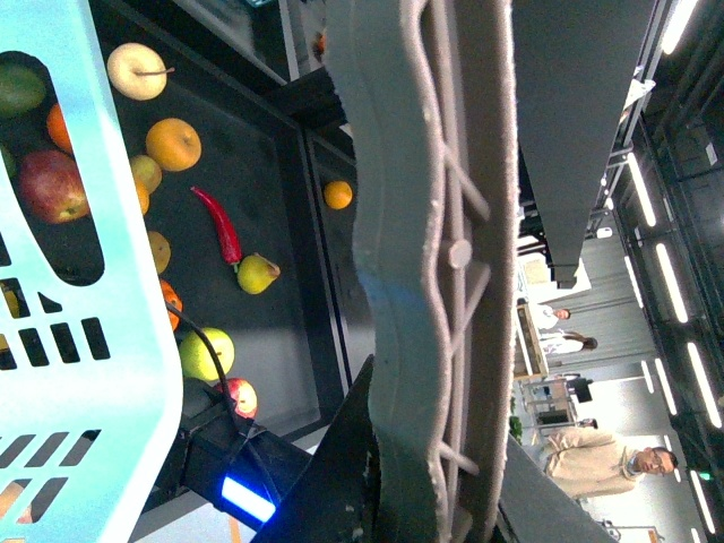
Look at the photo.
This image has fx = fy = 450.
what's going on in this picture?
a robot's wrist camera looks past a big grey gripper part at a dark bin of fruit and veg and a pale blue basket, with a few people in the room behind.
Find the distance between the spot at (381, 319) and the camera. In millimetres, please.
67 millimeters
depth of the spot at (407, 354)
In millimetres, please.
65 millimeters
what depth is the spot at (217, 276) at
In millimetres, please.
764 millimeters
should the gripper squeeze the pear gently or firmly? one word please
gently
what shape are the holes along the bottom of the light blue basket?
they're slanted, roughly rectangular slots.
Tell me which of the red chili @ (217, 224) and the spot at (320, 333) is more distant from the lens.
The spot at (320, 333)
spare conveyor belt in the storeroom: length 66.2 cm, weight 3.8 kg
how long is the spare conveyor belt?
the spare conveyor belt is 66.2 cm long.
